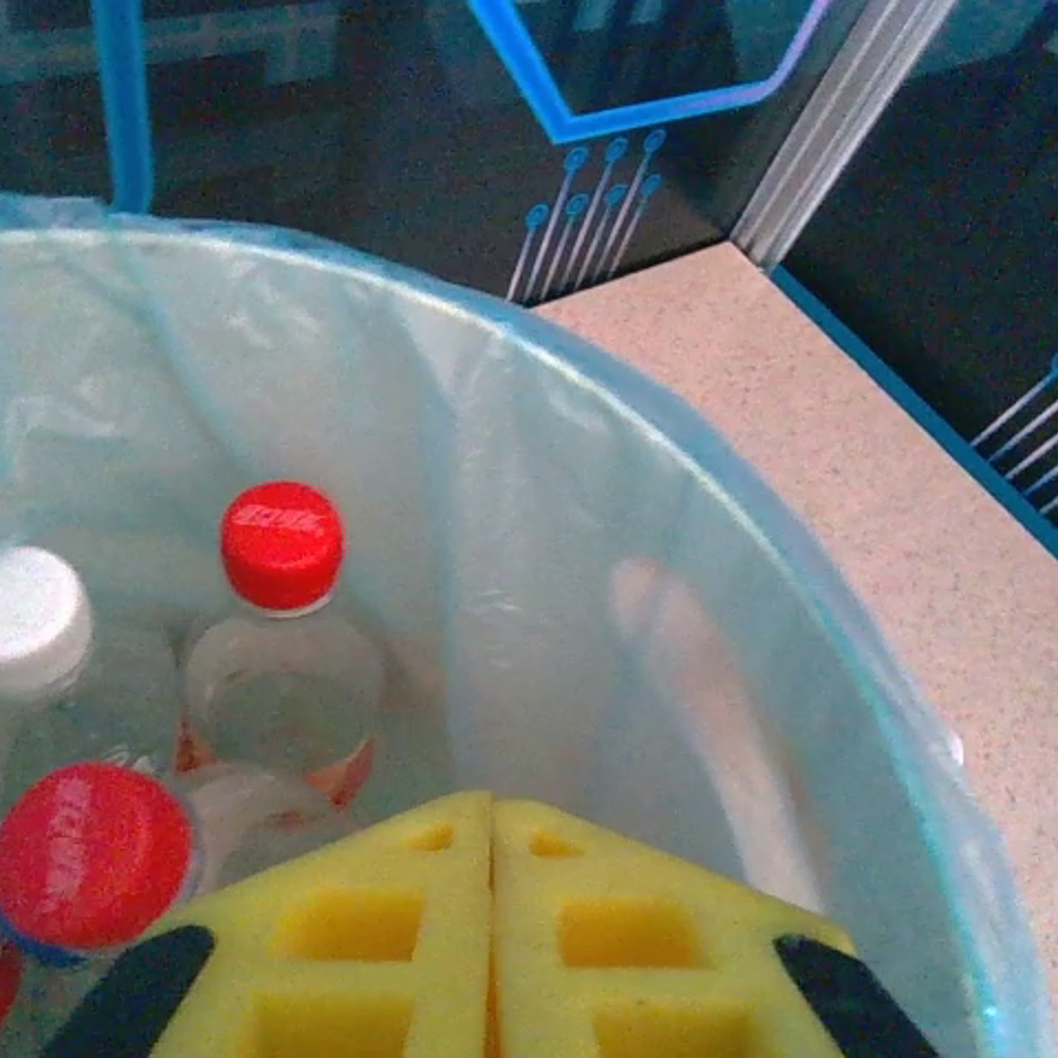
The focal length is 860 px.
<question>Which edge should a side-to-side scan start from, right or left, if the red cap at (281, 534) is meant to come after the white cap at (16, 616)?</question>
<answer>Left.</answer>
<question>If this image were shown on a transparent display and viewed from its front, is the white cap at (16, 616) to the right or left of the red cap at (281, 534)?</question>
<answer>Left.</answer>
